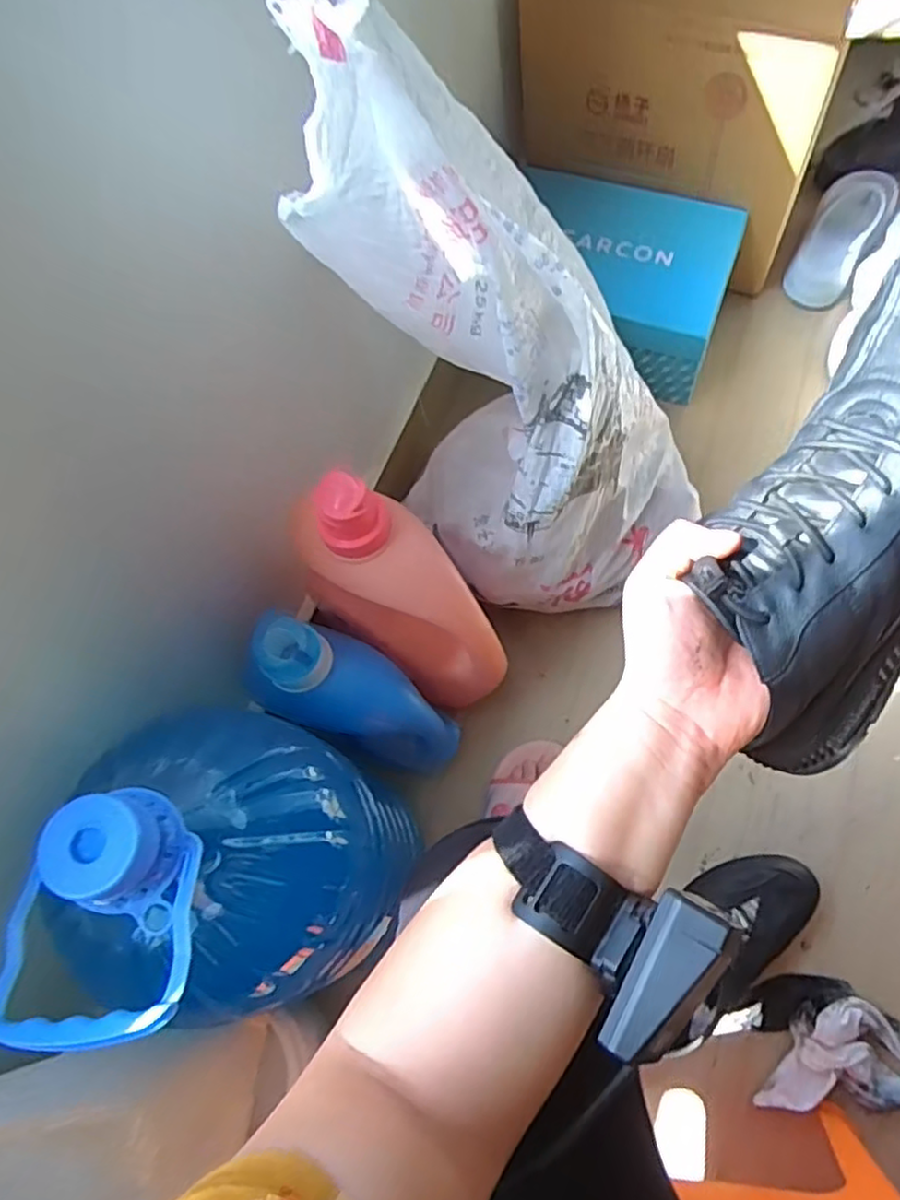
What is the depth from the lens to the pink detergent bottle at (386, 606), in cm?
66.7
